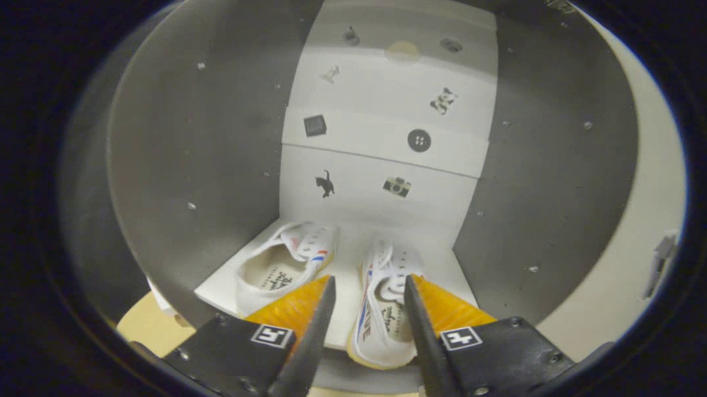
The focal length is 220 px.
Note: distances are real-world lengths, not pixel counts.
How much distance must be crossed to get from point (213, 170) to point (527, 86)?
0.42 meters

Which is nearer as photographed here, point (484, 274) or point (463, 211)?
point (484, 274)

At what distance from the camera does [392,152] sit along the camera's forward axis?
33.4 cm

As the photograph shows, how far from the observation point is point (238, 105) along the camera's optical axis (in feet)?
0.73

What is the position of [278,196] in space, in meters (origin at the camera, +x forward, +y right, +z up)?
(0.391, -0.142, 0.005)

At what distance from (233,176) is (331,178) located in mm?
165

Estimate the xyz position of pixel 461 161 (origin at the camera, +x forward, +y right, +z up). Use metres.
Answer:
(0.319, 0.176, 0.071)

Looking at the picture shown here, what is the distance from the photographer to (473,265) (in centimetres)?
27.3

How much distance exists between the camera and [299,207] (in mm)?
394

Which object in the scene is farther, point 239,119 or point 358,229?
point 358,229

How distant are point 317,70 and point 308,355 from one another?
0.41 m

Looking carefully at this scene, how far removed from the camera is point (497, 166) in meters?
0.27

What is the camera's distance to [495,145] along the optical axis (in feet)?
0.91

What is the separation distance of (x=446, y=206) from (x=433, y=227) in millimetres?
48

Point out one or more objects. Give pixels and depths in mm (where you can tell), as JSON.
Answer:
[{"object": "shoe cabinet", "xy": [205, 152], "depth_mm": 197}, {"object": "small grey fitting", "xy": [661, 257]}, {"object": "white back panel", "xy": [389, 127], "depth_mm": 323}]

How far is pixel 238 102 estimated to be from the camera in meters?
0.22

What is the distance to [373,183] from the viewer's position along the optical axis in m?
0.35
